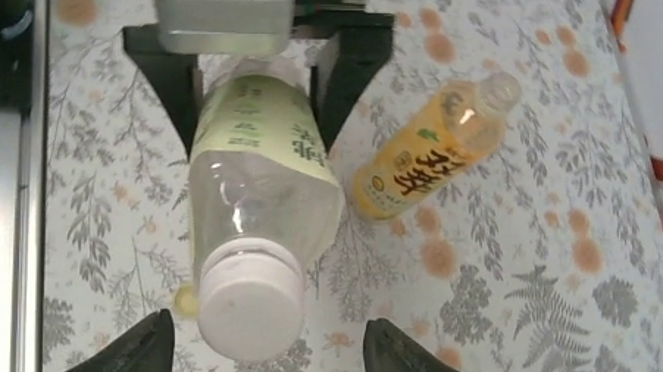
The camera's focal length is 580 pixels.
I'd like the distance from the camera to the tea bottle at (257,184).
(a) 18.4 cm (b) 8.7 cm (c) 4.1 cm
a
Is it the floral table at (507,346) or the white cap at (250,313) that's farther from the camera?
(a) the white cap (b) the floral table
b
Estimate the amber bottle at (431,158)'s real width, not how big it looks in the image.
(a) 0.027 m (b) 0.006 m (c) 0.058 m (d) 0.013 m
c
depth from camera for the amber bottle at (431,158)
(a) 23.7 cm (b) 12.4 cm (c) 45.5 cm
c
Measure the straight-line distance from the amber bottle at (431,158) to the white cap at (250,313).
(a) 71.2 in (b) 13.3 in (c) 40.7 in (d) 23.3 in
b
